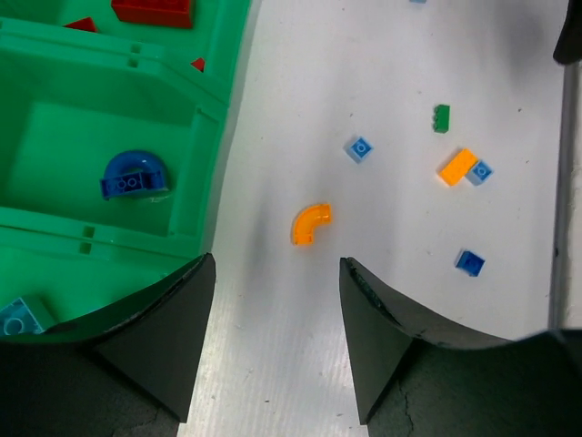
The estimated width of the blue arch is forty-six millimetres.
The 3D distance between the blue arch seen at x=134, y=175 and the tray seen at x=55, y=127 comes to ninety millimetres.
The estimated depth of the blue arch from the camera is two hundred seventy-five millimetres.
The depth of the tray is two hundred ninety-six millimetres.
